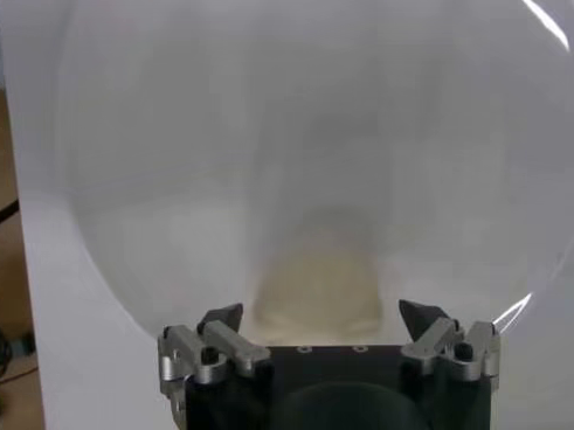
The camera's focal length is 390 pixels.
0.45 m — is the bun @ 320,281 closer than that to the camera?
Yes.
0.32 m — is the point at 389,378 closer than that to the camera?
Yes.
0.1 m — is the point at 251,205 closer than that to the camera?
No.
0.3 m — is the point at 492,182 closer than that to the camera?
Yes.
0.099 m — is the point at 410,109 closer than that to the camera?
No.
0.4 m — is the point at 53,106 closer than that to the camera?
Yes.
